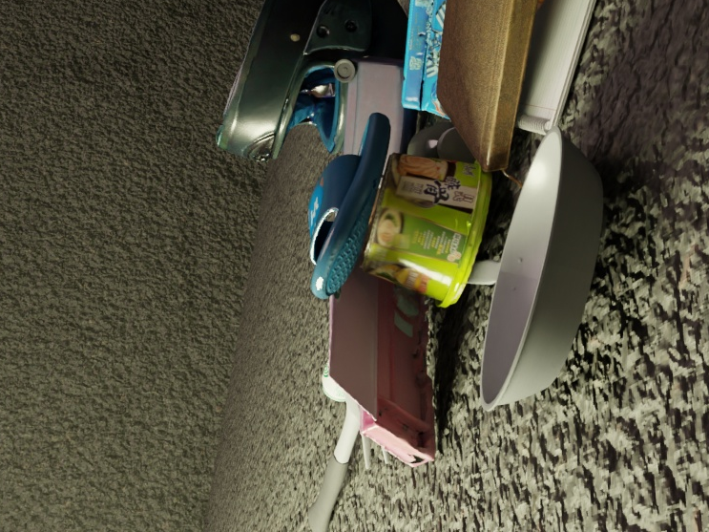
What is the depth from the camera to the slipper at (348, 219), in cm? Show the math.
Opposite edges: (372, 113), (327, 298)
True size across the view ≈ 17.5 cm
Size in the image = sqrt((372 - 327)^2 + (298 - 113)^2) = 190 px
Focal length ≈ 880 px
Depth = focal length * true size / size in the image = 880 * 17.5 / 190 = 81.1 cm
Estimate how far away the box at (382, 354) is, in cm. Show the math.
Opposite edges: (372, 275), (386, 453)
True size across the view ≈ 17.6 cm
Size in the image = sqrt((386 - 372)^2 + (453 - 275)^2) = 179 px
Depth = focal length * true size / size in the image = 880 * 17.6 / 179 = 86.5 cm
